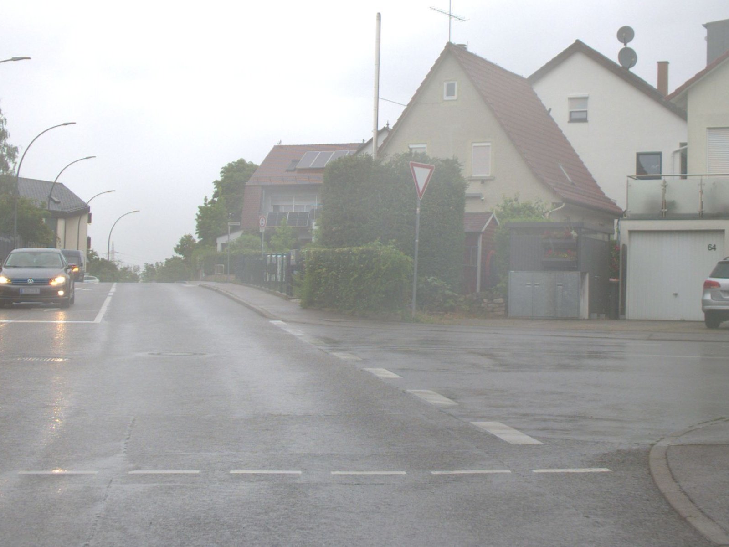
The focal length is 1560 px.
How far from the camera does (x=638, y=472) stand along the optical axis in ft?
35.7

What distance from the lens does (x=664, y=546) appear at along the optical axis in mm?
8218

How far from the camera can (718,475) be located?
34.2 feet

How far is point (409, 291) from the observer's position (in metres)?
32.0

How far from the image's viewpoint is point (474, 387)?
56.8 feet

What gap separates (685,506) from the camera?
9.31 meters

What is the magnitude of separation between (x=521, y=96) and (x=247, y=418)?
5240 cm

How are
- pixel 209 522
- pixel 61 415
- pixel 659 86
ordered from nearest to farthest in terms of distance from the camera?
pixel 209 522 → pixel 61 415 → pixel 659 86

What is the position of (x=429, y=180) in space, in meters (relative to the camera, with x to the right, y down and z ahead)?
(1.31, -1.87, 31.53)

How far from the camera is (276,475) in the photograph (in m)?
10.6

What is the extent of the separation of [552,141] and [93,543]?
57537mm

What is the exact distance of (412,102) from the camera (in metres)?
63.1

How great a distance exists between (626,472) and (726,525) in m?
2.08

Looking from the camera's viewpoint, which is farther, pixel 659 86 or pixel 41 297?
pixel 659 86

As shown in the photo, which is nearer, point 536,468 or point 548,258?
point 536,468

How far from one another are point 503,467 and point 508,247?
30.6 metres

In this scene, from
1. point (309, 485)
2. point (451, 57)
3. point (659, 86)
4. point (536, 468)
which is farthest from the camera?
point (659, 86)

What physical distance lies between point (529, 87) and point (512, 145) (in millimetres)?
7023

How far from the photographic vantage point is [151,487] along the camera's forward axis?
9.98 metres

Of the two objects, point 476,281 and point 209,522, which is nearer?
point 209,522

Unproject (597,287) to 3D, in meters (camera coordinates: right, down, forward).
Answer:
(5.37, 0.33, 36.05)

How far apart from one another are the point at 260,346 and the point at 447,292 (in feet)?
45.8

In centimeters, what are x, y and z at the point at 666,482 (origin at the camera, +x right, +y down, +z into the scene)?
(198, 136, 1027)
